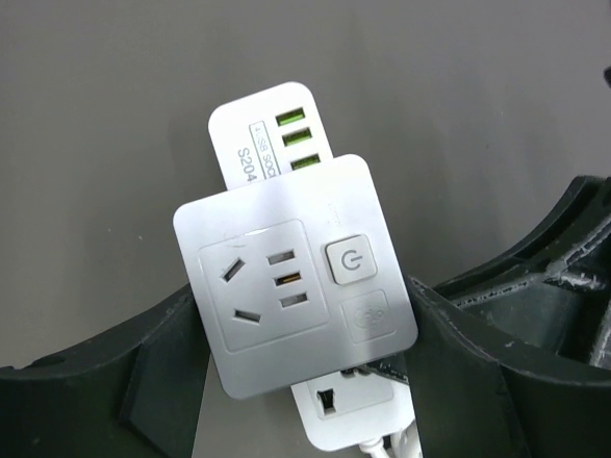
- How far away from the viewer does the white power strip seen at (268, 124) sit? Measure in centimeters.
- 18.6 centimeters
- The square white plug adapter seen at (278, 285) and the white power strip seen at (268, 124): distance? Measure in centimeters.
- 9.5 centimeters
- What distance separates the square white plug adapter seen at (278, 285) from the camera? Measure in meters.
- 0.117 meters
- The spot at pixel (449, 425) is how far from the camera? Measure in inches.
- 3.7 inches
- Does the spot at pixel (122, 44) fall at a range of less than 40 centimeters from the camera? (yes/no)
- yes
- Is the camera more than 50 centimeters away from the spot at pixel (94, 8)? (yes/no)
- no
